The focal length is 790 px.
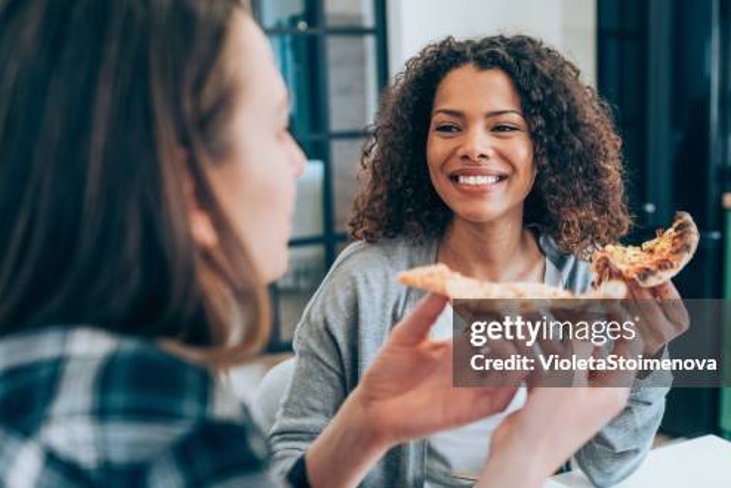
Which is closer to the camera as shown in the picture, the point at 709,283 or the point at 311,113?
the point at 709,283

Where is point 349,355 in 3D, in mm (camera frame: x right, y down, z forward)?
(-24, 171, 1214)

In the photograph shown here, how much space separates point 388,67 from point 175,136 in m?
2.79

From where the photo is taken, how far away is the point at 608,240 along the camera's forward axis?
1.39 metres

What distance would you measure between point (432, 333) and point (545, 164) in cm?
37

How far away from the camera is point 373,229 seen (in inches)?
53.6

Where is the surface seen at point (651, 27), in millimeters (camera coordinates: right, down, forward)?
(994, -752, 2749)

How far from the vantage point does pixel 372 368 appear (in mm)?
805

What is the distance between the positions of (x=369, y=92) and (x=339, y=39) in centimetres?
25

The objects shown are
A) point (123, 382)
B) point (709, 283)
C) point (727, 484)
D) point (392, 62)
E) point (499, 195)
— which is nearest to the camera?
point (123, 382)

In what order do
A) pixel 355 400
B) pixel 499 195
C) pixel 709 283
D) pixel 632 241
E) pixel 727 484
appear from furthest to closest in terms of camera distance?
1. pixel 709 283
2. pixel 632 241
3. pixel 499 195
4. pixel 727 484
5. pixel 355 400

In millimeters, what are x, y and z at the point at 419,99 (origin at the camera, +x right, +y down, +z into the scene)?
(97, -258, 1423)

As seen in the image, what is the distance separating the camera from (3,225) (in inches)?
21.6

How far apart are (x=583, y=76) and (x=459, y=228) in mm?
2070

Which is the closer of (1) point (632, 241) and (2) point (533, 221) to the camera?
(2) point (533, 221)

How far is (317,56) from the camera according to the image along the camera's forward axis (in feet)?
10.5

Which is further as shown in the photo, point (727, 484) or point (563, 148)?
point (563, 148)

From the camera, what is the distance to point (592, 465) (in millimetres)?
1044

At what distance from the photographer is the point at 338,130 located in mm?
3324

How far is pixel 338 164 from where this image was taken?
3.35 metres

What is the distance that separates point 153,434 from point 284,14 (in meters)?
2.91

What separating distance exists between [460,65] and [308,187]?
205cm

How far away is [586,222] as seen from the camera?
1.35 metres
